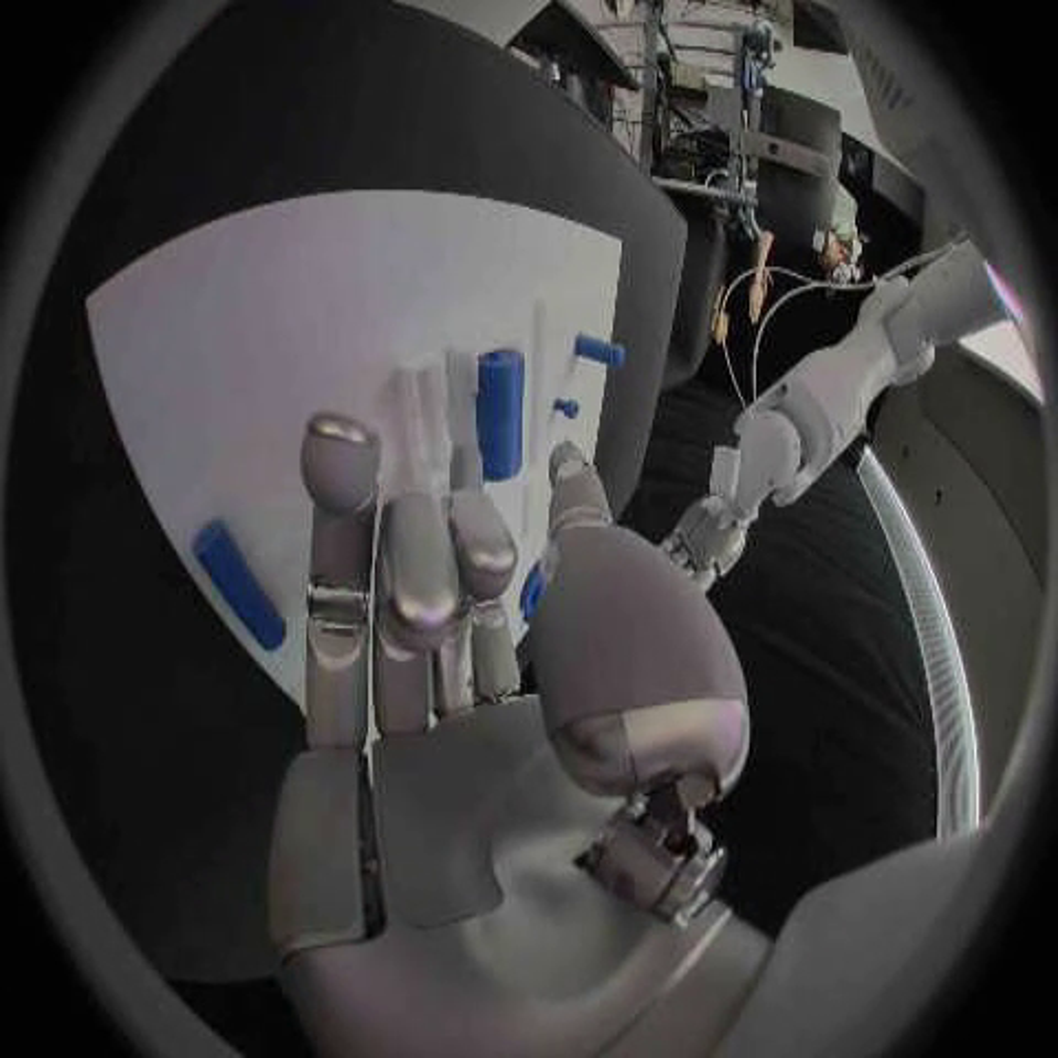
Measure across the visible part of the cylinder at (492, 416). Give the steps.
Real span ~ 2.4 cm
Opposite edges: (477, 416), (521, 416)
Apparent span = 521 - 477 = 44 px
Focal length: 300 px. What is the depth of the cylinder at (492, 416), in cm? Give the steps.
Depth = focal length * real span / apparent span = 300 * 2.4 / 44 = 16.4 cm
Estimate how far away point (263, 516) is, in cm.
9.5
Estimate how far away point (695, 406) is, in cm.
215.1
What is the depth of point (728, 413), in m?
2.119
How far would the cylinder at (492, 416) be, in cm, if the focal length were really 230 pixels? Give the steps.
Depth = focal length * real span / apparent span = 230 * 2.4 / 44 = 12.5 cm
